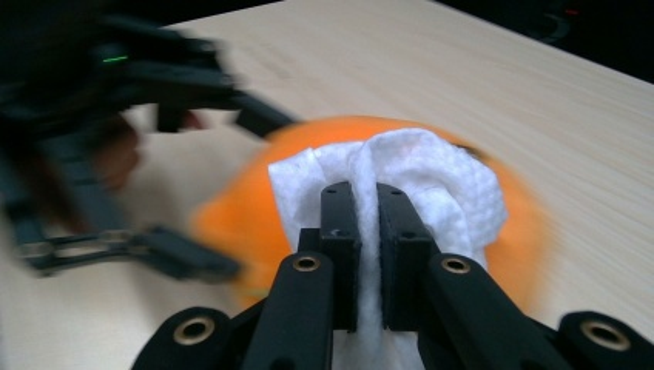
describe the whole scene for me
A black gripper in the foreground is pinching a crumpled, textured piece of material in front of a blurry rounded object on a light wood-look tabletop. A second dark gripper is at the left, blurred, with what looks like a hand behind it. The background past the table edge is very dark.
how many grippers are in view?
Two grippers.
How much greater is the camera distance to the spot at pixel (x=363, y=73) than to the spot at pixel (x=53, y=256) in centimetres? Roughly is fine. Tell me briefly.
Close to 26 cm.
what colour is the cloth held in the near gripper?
It's white.
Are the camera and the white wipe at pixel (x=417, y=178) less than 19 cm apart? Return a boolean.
true
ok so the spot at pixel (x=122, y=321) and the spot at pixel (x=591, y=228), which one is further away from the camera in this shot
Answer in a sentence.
The spot at pixel (x=591, y=228) is farther.
